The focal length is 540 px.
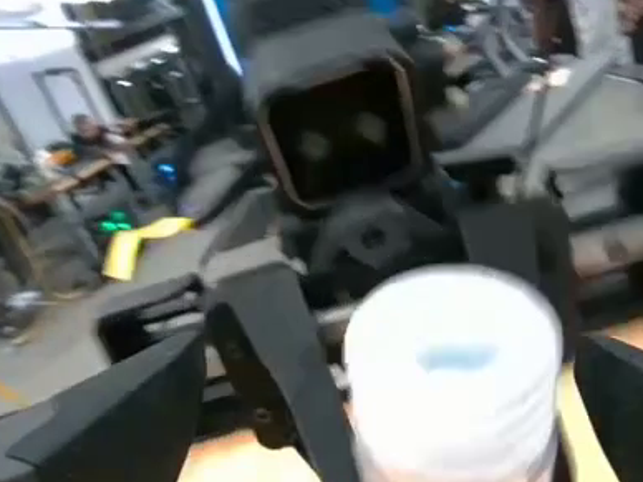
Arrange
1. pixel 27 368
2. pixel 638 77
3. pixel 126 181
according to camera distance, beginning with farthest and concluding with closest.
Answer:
1. pixel 126 181
2. pixel 638 77
3. pixel 27 368

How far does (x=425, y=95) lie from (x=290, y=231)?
0.201 ft

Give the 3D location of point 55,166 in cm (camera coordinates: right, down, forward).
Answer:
(-230.8, -64.3, 476.9)

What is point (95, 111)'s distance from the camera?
17.047ft

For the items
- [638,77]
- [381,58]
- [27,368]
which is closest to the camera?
[381,58]

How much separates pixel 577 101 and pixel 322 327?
1062 millimetres

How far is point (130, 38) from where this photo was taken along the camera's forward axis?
17.261 feet

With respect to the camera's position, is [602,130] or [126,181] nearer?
[602,130]

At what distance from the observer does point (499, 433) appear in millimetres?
71

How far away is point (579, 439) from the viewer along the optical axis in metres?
0.388

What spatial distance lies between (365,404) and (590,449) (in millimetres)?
378

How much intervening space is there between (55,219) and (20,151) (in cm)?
73.8

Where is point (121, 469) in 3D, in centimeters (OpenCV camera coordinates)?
(-2.8, 3.2, 7.4)

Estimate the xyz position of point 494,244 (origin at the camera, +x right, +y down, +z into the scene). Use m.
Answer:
(0.047, 0.001, 0.144)

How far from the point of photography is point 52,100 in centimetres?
505.3

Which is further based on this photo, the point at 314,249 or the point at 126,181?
the point at 126,181

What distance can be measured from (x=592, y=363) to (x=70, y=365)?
3.405 m

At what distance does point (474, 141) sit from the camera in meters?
0.992

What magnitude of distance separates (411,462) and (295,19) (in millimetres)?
182

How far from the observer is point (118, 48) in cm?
524.4

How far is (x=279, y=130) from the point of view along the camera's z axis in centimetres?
16.8

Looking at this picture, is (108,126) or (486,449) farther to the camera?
(108,126)

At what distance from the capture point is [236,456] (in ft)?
1.697
